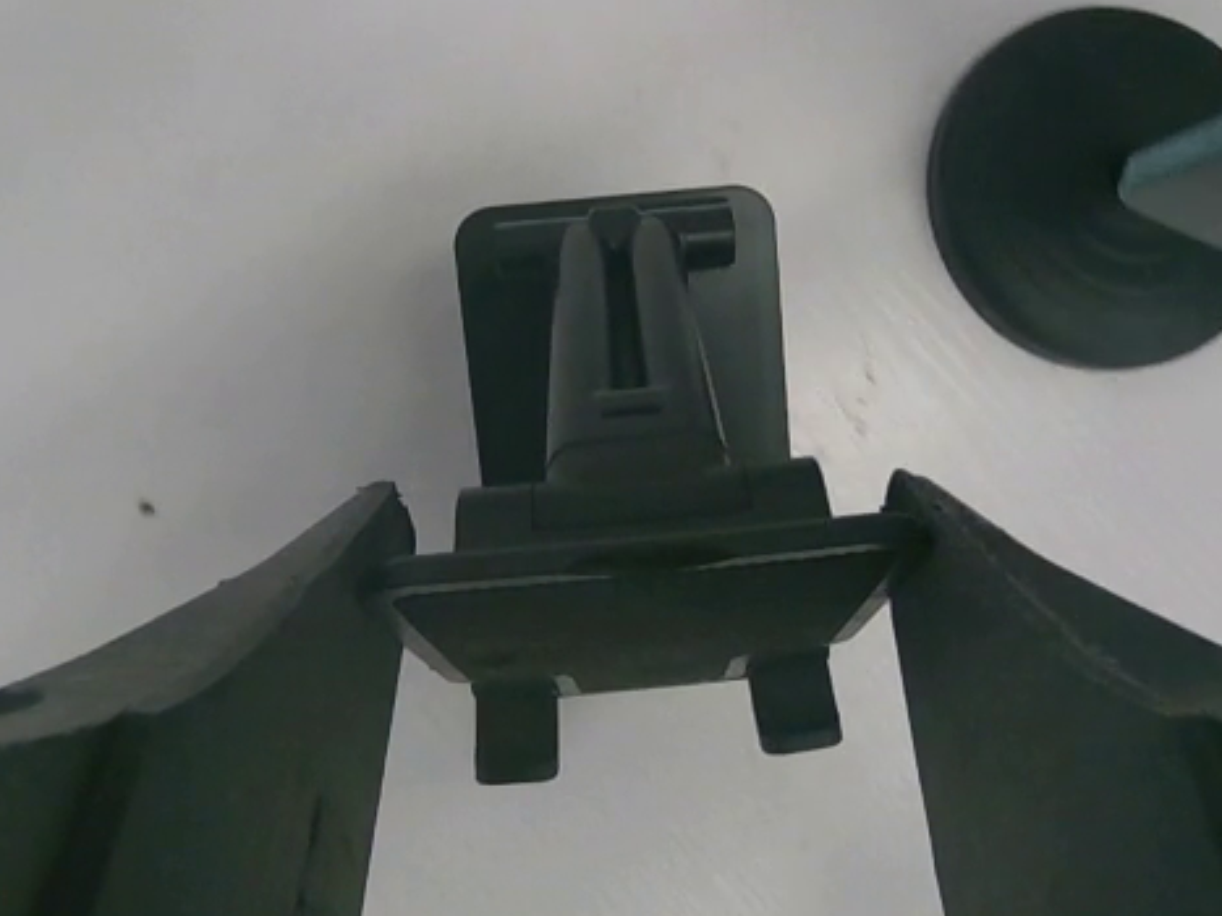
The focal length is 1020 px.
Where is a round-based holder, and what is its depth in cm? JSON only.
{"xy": [1089, 286], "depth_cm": 30.1}
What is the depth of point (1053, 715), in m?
0.084
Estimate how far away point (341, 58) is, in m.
0.296
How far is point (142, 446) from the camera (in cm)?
28.4
